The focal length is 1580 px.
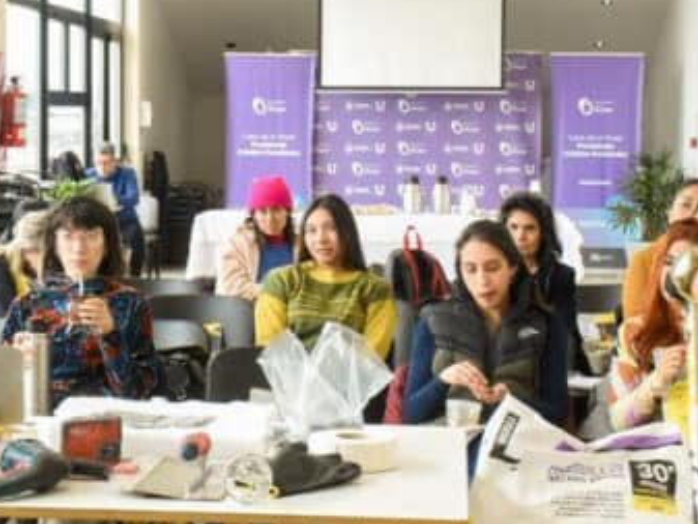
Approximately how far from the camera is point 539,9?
17.8 metres

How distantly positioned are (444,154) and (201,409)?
1166 cm

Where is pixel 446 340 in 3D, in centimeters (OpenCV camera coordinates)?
(27, 22, 444)

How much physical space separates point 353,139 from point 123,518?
12623mm

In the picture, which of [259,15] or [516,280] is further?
[259,15]

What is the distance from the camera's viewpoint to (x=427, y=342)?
14.8 ft

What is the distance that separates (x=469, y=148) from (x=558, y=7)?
10.2ft

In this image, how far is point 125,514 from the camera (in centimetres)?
279

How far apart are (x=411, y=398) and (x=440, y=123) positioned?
11.0m

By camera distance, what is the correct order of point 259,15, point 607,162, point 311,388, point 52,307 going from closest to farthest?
1. point 311,388
2. point 52,307
3. point 607,162
4. point 259,15

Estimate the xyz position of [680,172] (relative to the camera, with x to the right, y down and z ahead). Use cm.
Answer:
(313, -84, 1499)

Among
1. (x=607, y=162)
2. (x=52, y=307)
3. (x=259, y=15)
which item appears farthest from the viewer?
(x=259, y=15)

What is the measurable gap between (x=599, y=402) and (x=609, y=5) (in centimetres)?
1349

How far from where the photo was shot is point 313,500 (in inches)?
115

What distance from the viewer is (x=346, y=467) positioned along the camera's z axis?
308 centimetres

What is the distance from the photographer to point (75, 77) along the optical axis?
14.2 metres

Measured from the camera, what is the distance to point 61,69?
543 inches

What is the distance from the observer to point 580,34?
18.4m

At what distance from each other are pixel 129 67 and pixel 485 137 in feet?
11.9

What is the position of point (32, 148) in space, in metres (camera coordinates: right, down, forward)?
(-2.62, -0.94, 12.98)

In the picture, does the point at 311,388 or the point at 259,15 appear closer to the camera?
the point at 311,388

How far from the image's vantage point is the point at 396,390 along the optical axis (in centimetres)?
473

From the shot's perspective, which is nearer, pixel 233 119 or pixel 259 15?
pixel 233 119
